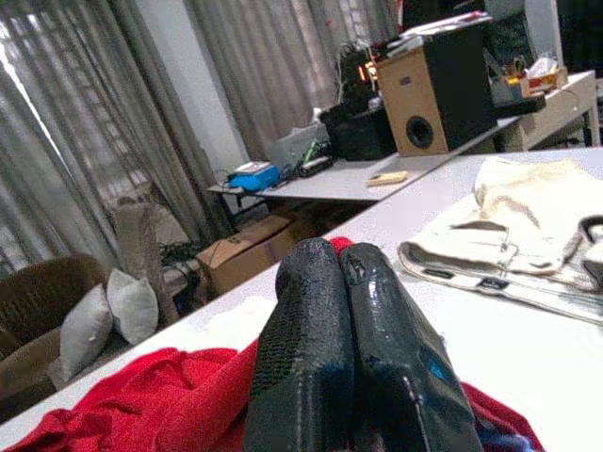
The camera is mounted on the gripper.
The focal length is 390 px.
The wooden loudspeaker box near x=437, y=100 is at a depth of 111.9 centimetres.
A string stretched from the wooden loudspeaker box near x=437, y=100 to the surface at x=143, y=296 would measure 115.4 centimetres.
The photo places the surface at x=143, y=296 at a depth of 132.6 centimetres.
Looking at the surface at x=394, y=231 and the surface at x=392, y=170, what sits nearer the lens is the surface at x=394, y=231.
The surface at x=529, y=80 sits 146.9 centimetres from the camera.
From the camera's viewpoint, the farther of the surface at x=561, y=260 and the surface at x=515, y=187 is the surface at x=515, y=187.
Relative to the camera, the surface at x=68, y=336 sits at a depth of 126.6 centimetres.
